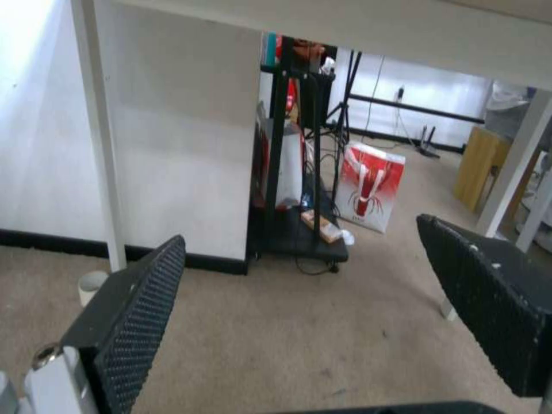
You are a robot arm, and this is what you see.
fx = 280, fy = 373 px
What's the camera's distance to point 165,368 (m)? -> Roughly 0.747m.
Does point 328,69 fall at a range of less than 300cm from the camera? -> Yes.
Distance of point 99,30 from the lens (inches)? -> Roughly 30.1in.
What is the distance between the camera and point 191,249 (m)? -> Roughly 1.024m.
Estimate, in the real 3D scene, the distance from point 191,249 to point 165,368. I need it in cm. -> Roughly 35.0cm.
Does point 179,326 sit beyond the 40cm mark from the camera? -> Yes.
